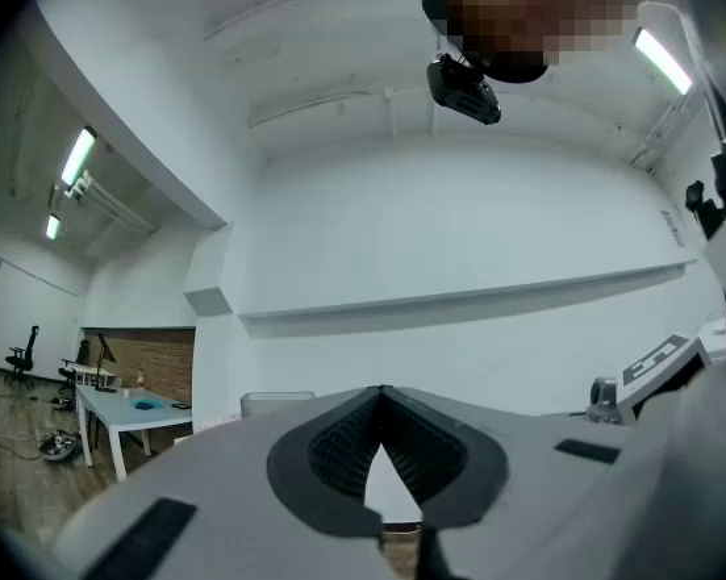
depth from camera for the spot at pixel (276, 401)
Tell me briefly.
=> Somewhere near 0.77m.
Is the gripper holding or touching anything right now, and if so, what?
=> The gripper doesn't appear to be holding any object.
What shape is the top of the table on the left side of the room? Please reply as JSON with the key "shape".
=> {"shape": "rectangular"}
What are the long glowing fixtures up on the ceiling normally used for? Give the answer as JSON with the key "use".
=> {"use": "lighting the room"}
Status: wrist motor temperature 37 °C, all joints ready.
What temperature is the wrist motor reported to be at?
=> 37 °C
